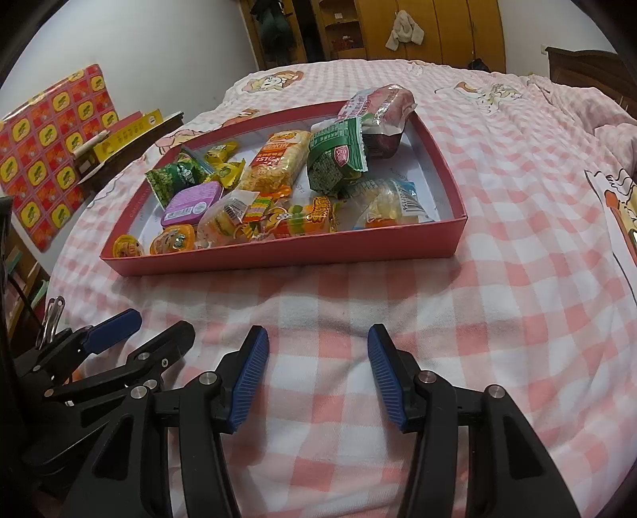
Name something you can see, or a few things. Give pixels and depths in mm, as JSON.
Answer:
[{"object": "green seaweed pack", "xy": [339, 159], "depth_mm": 129}]

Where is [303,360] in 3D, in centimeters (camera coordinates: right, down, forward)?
(-0.8, 4.3, 10.8)

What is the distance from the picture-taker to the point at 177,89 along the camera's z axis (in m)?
1.34

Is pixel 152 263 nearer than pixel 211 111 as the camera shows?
Yes

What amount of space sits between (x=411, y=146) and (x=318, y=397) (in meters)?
0.20

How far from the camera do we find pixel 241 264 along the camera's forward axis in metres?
0.14

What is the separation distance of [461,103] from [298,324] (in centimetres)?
45.2

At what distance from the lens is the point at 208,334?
0.418 ft

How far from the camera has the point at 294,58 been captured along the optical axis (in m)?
2.09

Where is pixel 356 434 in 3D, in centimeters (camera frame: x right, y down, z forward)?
(1.6, 7.0, 8.5)

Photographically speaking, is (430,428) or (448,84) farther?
(448,84)

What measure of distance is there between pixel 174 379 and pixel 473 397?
14.7 centimetres

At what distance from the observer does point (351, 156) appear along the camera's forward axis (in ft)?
0.41

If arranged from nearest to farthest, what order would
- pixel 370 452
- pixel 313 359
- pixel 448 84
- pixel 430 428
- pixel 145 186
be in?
1. pixel 430 428
2. pixel 370 452
3. pixel 313 359
4. pixel 145 186
5. pixel 448 84

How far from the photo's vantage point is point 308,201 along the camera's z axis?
16.4 cm

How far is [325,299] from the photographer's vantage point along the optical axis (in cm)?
12.6

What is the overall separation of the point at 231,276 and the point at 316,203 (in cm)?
6.9

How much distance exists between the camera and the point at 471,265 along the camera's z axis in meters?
0.12
